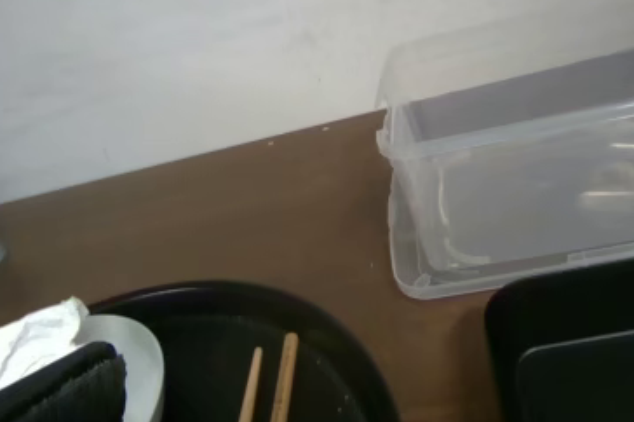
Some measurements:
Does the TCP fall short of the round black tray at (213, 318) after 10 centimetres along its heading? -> yes
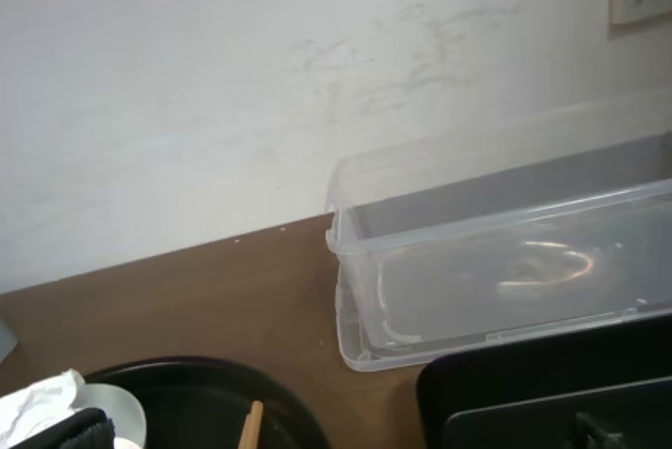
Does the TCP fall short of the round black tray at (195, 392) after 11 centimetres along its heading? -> yes
